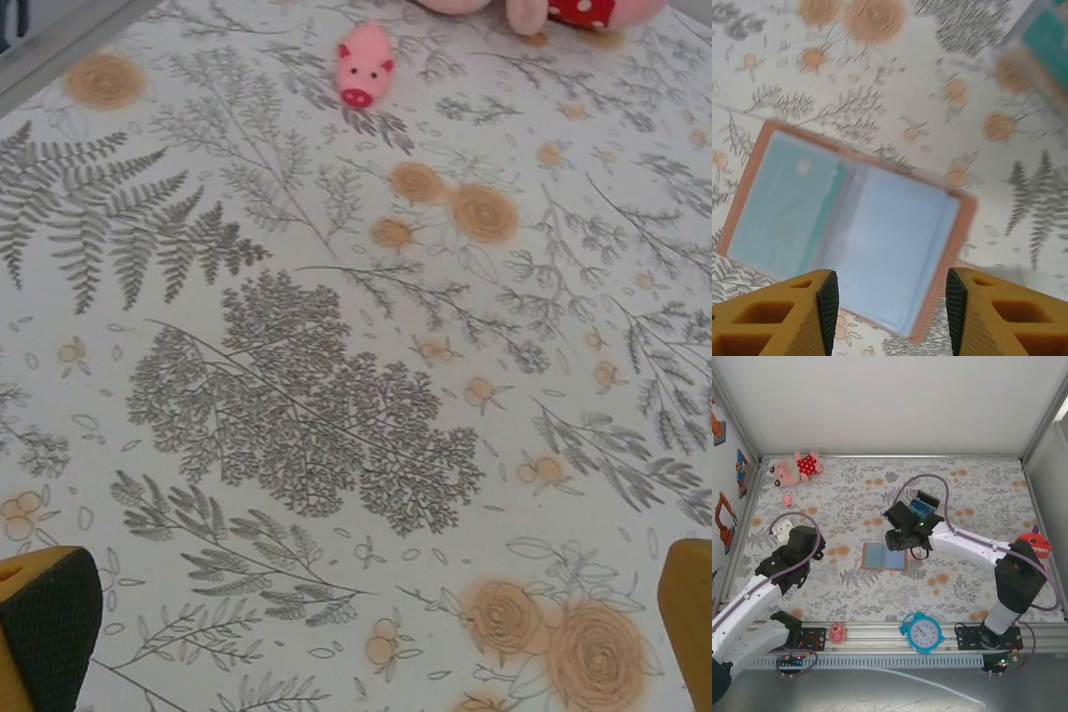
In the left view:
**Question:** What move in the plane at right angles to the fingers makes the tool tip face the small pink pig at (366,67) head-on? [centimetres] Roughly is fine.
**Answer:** left 1 and up 8

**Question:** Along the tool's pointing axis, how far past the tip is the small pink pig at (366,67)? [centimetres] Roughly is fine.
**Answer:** 29

